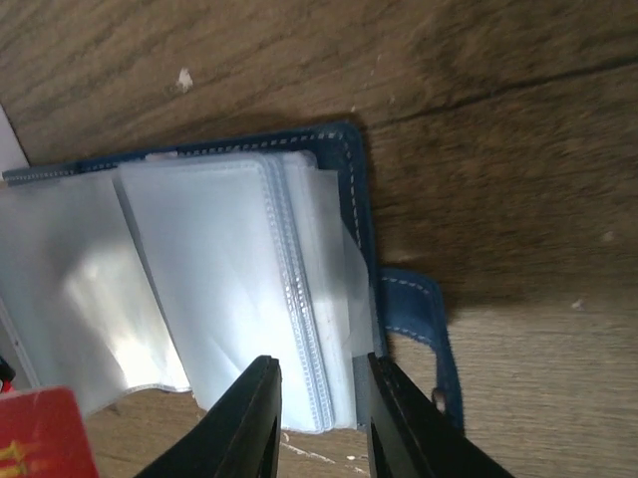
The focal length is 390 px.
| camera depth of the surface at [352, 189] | 101 mm |
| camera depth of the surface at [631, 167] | 77 mm |
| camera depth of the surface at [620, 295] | 87 mm |
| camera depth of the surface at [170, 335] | 148 mm |
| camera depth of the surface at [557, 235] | 87 mm |
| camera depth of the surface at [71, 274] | 143 mm |
